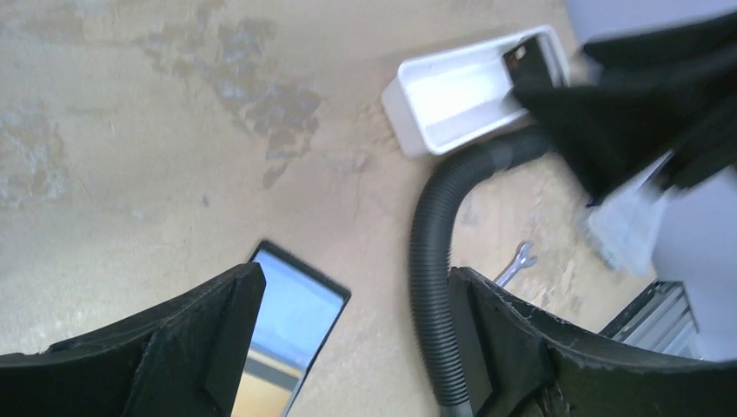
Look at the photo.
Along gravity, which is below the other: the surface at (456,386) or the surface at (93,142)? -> The surface at (93,142)
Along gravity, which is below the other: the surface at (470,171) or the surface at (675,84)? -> The surface at (470,171)
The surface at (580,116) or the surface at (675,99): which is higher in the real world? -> The surface at (675,99)
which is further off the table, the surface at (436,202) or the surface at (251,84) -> The surface at (436,202)
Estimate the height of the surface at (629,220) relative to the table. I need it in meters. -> Approx. 0.040 m
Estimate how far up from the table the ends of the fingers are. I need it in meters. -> Approx. 0.225 m
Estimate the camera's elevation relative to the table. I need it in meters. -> Approx. 0.363 m
